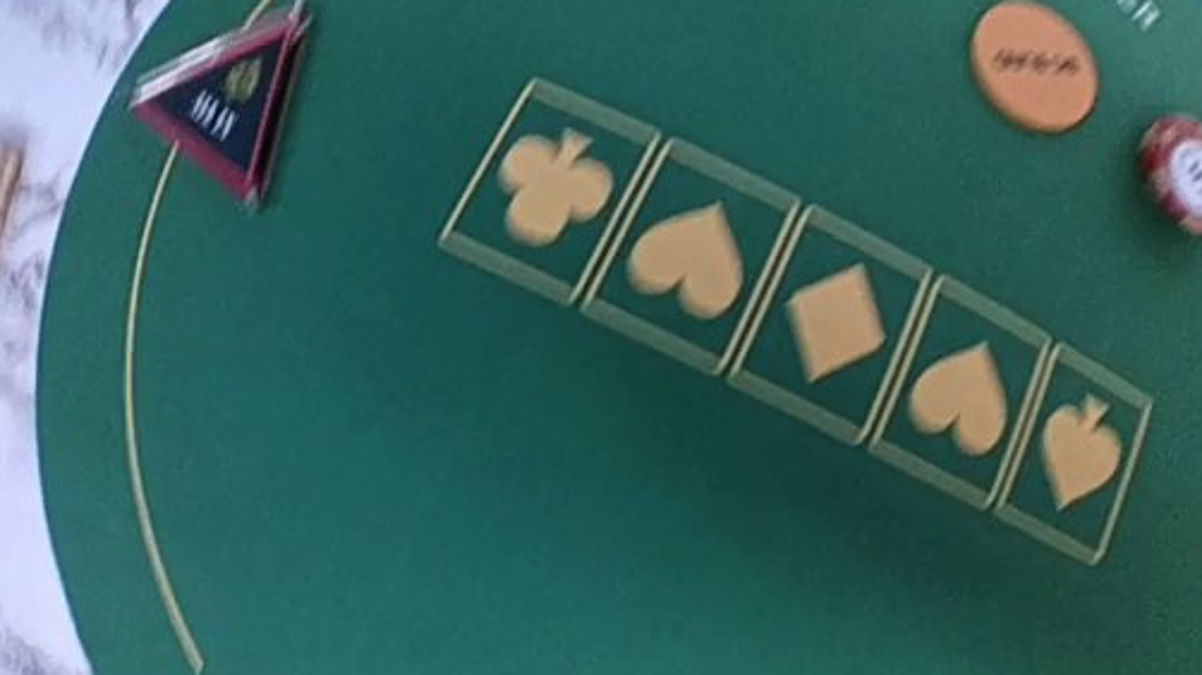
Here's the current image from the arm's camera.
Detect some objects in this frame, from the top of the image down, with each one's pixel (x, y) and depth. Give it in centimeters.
orange round disc: [1028, 58]; 24.1 cm
triangular black box: [223, 101]; 23.1 cm

